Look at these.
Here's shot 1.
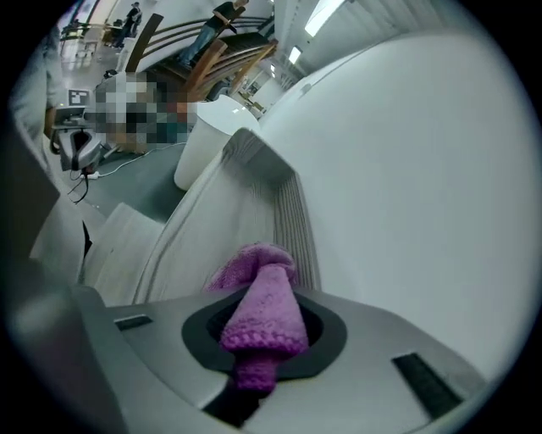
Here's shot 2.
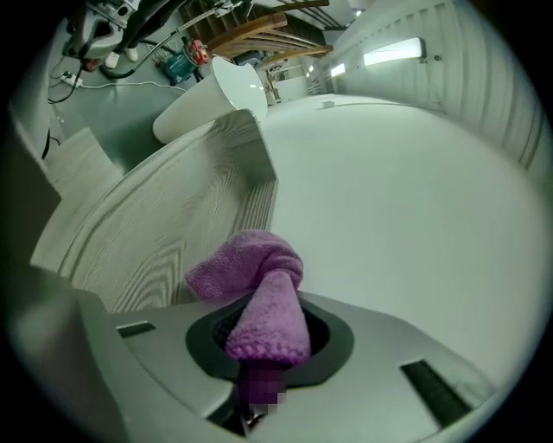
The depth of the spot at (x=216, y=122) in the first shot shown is 708 millimetres.
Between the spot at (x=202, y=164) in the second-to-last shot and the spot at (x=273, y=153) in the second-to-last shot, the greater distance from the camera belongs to the spot at (x=202, y=164) in the second-to-last shot.
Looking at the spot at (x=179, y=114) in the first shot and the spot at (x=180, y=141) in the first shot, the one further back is the spot at (x=180, y=141) in the first shot.
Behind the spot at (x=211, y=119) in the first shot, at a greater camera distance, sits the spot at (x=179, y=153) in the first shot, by 587 millimetres.
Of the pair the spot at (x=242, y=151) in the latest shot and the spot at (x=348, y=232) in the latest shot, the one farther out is the spot at (x=242, y=151) in the latest shot.
